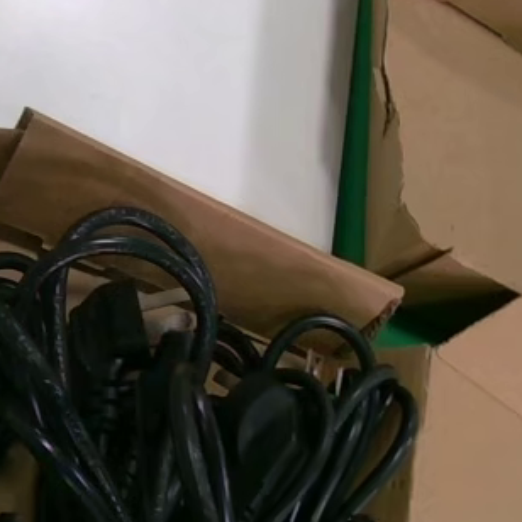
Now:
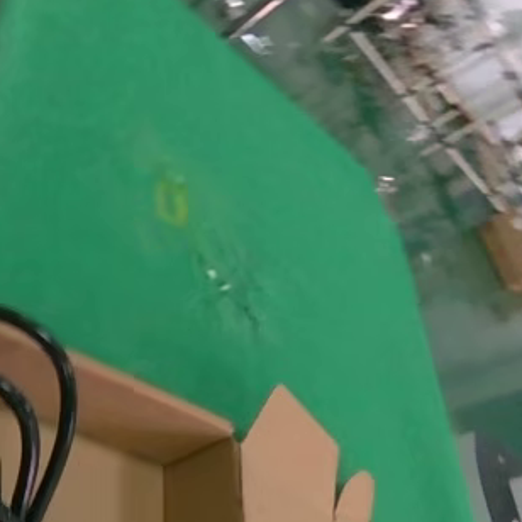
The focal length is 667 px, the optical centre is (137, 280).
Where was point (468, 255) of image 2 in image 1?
out of view
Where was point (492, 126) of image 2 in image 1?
out of view
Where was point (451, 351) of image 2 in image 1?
out of view
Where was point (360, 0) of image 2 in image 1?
out of view
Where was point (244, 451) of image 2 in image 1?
out of view
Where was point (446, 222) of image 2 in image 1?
out of view
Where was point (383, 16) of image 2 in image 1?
out of view
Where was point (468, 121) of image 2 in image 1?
out of view
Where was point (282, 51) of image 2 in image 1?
out of view
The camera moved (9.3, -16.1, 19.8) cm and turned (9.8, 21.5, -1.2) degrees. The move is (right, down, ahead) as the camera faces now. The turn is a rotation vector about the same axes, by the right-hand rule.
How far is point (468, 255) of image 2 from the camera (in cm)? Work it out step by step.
Match in image 1: out of view, so can't triangulate
Depth: about 419.2 cm
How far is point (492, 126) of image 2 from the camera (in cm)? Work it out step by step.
Match in image 1: out of view, so can't triangulate
Depth: about 484.8 cm
